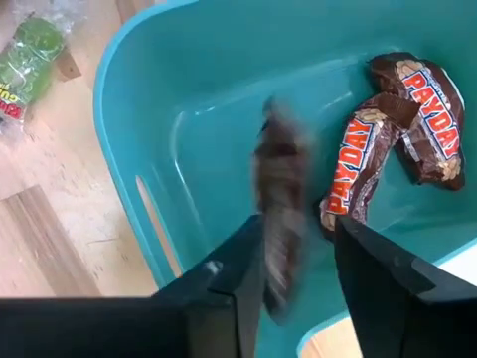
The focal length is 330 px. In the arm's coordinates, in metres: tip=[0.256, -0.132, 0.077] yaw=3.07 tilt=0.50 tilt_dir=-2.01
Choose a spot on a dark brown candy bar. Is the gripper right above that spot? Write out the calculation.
Dark brown candy bar: pixel (409, 78)
Where the gripper would land: (267, 223)
Offset right in the image ~ 0.082 m
Offset up in the image ~ 0.086 m
Image right, in the arm's axes = (cos(yaw), sin(yaw)) = (cos(3.07), sin(3.07)) = (-0.997, 0.072)
Image up, in the arm's axes = (-sin(yaw), cos(yaw)) = (-0.072, -0.997)
Move = offset right * image right + offset up * image up = 0.082 * (-0.997, 0.072) + 0.086 * (-0.072, -0.997) = (-0.088, -0.080) m
Goal = tip + move = (0.256, -0.132) + (-0.088, -0.080) = (0.168, -0.212) m
Distance to move = sqrt((-0.088)**2 + (-0.080)**2) = 0.119 m
Lined up (within 0.02 m)? 0.119 >= 0.02, so no
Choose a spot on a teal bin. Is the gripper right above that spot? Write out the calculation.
Teal bin: pixel (204, 56)
Where the gripper would land: (267, 223)
Offset right in the image ~ -0.037 m
Offset up in the image ~ 0.077 m
Image right, in the arm's axes = (cos(yaw), sin(yaw)) = (cos(3.07), sin(3.07)) = (-0.997, 0.072)
Image up, in the arm's axes = (-sin(yaw), cos(yaw)) = (-0.072, -0.997)
Move = offset right * image right + offset up * image up = -0.037 * (-0.997, 0.072) + 0.077 * (-0.072, -0.997) = (0.031, -0.079) m
Goal = tip + move = (0.256, -0.132) + (0.031, -0.079) = (0.287, -0.211) m
Distance to move = sqrt(0.031**2 + (-0.079)**2) = 0.085 m
Lined up (within 0.02 m)? 0.085 >= 0.02, so no
